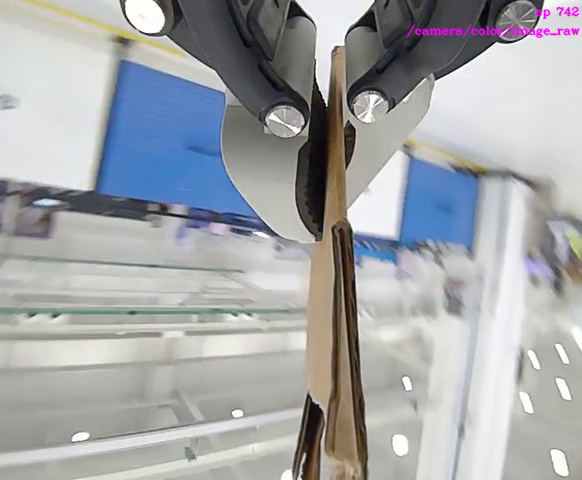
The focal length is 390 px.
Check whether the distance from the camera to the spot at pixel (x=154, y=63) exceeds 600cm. No.
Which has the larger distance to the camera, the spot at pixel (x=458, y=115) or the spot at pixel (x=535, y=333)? The spot at pixel (x=535, y=333).
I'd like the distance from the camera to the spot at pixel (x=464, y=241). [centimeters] 447cm.
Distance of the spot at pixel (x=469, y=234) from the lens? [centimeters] 451cm.
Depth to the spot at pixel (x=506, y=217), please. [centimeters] 414cm.
